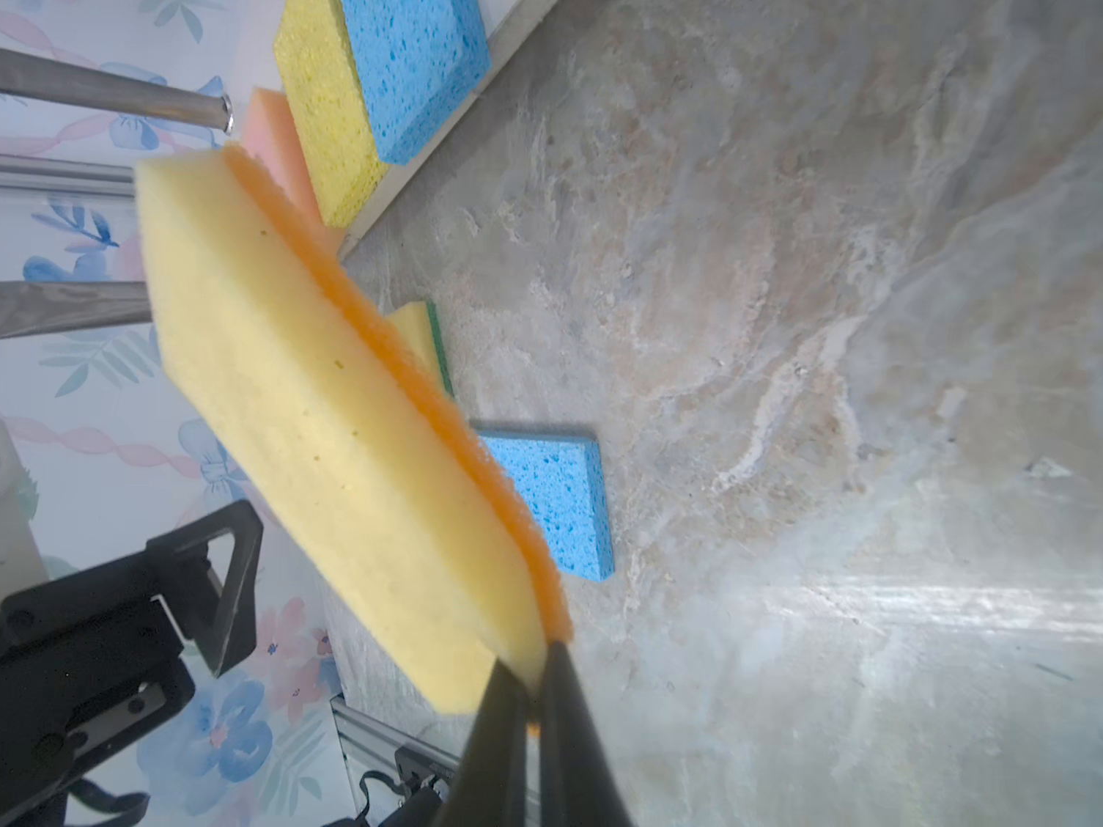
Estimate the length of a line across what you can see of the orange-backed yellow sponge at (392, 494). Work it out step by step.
True size ~ 10.8 cm
Edges: (138, 164), (538, 683)
Apparent size = sqrt((538 - 138)**2 + (683 - 164)**2) = 655 px
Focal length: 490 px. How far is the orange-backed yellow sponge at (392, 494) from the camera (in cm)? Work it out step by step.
Depth = focal length * true size / apparent size = 490 * 10.8 / 655 = 8.1 cm
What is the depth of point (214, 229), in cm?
8.5
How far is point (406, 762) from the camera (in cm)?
51.7
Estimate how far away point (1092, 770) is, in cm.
15.6
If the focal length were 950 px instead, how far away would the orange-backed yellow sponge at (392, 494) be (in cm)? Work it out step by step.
Depth = focal length * true size / apparent size = 950 * 10.8 / 655 = 15.7 cm
